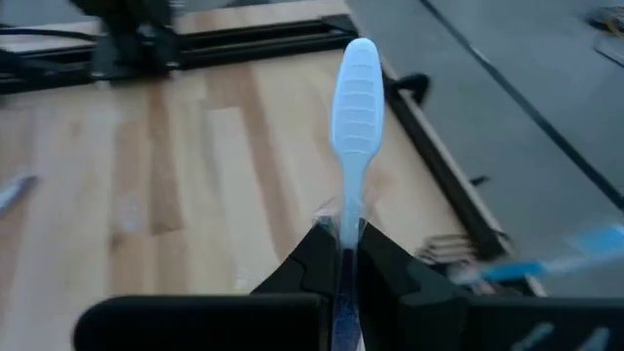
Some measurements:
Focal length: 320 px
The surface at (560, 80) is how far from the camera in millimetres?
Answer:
Looks like 1947mm.
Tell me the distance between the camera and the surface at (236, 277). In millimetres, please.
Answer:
Close to 334mm.
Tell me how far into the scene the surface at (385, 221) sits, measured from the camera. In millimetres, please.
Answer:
Somewhere near 383mm.
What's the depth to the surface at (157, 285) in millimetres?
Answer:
The depth is 324mm.
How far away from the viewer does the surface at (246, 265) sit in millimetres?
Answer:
It's 342mm away.
